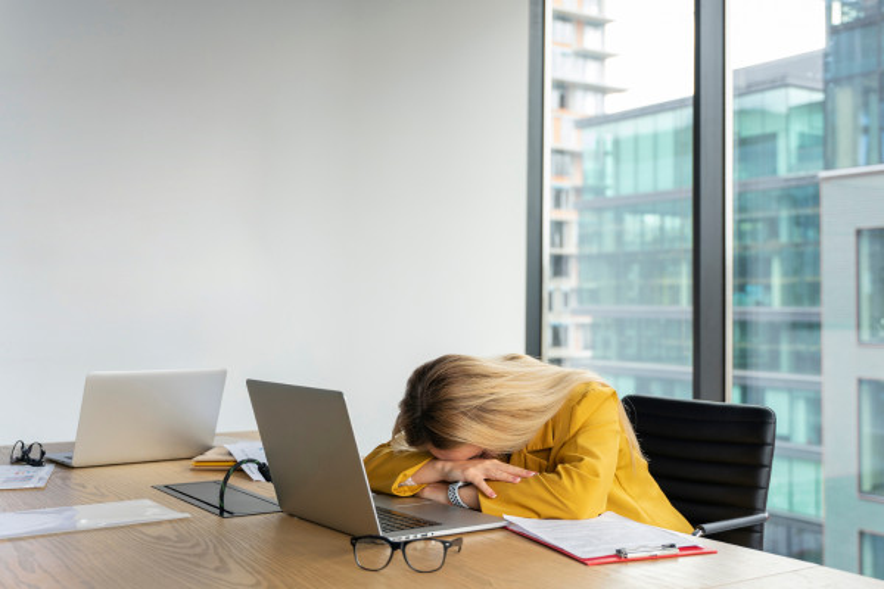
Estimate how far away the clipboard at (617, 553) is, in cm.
143.6
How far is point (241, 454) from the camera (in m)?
2.419
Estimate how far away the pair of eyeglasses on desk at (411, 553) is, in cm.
143.2
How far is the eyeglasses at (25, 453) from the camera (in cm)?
236.6
